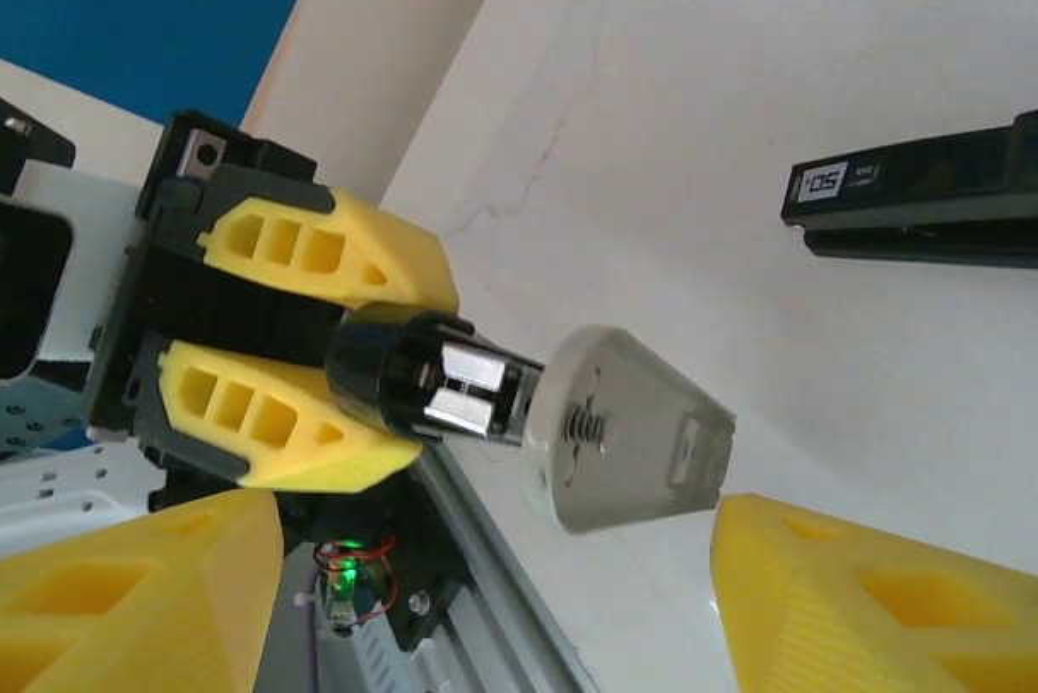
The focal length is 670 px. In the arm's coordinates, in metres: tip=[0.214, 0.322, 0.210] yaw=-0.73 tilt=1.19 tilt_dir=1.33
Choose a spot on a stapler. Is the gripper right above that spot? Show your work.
Stapler: at (936, 195)
Where the gripper would land: (977, 591)
Gap right in the picture: about 0.035 m (as if seen from straight overhead; perspective puts the point's pixel left of the landing spot)
Gap up in the picture: about 0.109 m
Picture right, in the arm's axes = (cos(yaw), sin(yaw)) = (cos(-0.73), sin(-0.73)) = (0.745, -0.667)
Picture up, in the arm's axes = (-sin(yaw), cos(yaw)) = (0.667, 0.745)
Move = gap right * picture right + gap up * picture up = 0.035 * (0.745, -0.667) + 0.109 * (0.667, 0.745) = (0.099, 0.058) m
Goal = tip + move = (0.214, 0.322) + (0.099, 0.058) = (0.313, 0.380) m
Distance to move = sqrt(0.099^2 + 0.058^2) = 0.115 m
Lined up (within 0.02 m)? 0.115 >= 0.02, so no
